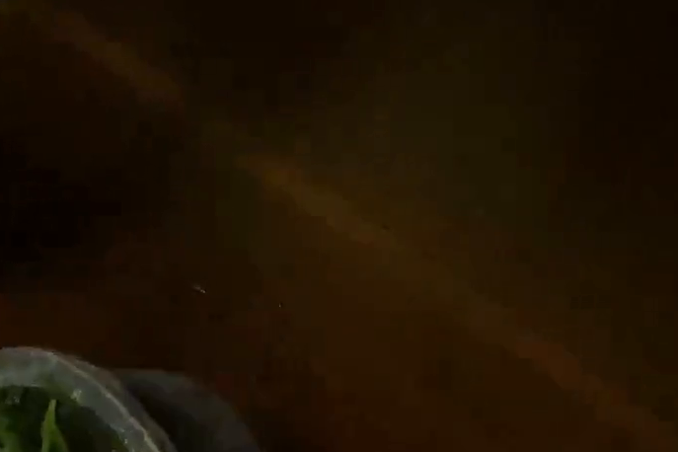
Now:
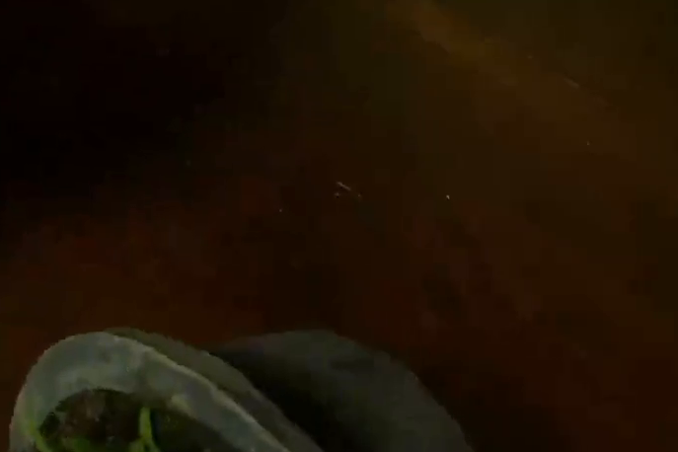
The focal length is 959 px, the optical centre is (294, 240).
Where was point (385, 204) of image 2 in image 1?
[232, 306]
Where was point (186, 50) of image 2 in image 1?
[94, 182]
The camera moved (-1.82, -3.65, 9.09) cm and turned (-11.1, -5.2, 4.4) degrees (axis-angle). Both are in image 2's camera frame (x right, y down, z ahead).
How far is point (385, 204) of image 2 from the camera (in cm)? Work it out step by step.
Same point in image 1: (232, 306)
Lens distortion: small
Corrected for the turn = (232, 306) rotated by (11.1, 5.2, -4.4) degrees = (317, 121)
Disparity in y = 121 - 204 = -83 px
Pixels from centre = 121 - 240 = -119 px
Depth = (focal length · move down - pixels from centre · move ahead) / disparity = (959 · (-3.65) - (-119) · 9.09) / (-83) = (-3500.35 - (-1081.71)) / (-83) = -2418.64 / (-83) = 29.1 cm
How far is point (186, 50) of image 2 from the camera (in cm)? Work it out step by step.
Same point in image 1: (94, 182)
Lens distortion: small
Corrected for the turn = (94, 182) rotated by (11.1, 5.2, -4.4) degrees = (168, 6)
Disparity in y = 6 - 50 = -44 px
Pixels from centre = 6 - 240 = -234 px
Depth = (focal length · move down - pixels from centre · move ahead) / disparity = (959 · (-3.65) - (-234) · 9.09) / (-44) = (-3500.35 - (-2127.06)) / (-44) = -1373.29 / (-44) = 31.2 cm
